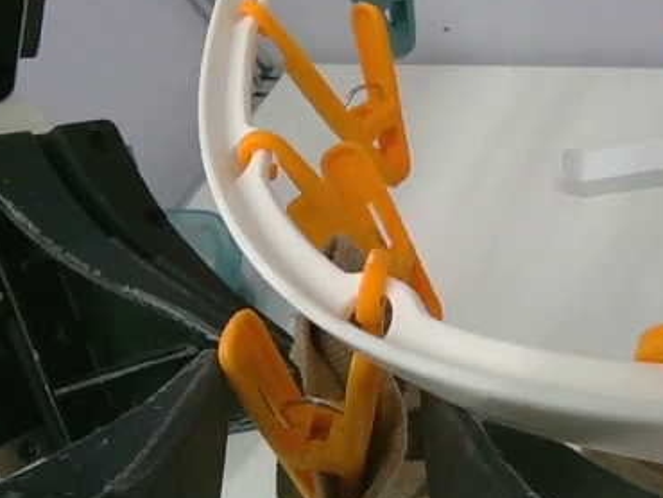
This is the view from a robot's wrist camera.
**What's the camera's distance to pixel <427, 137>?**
Maybe 68.8 centimetres.

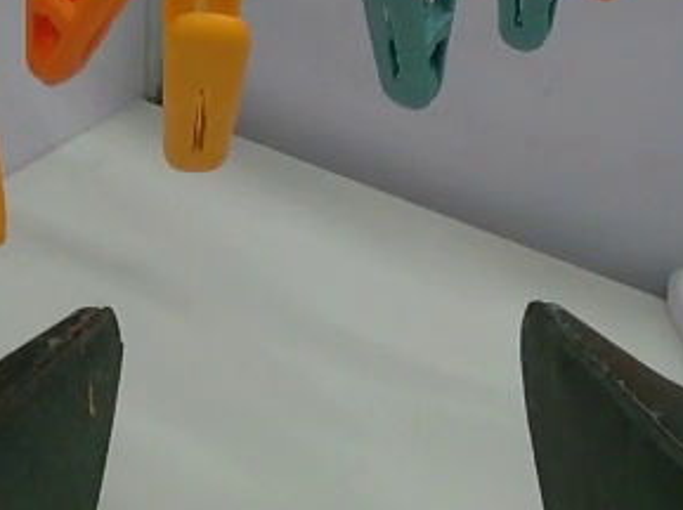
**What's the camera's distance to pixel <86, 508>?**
Maybe 13.3 centimetres.

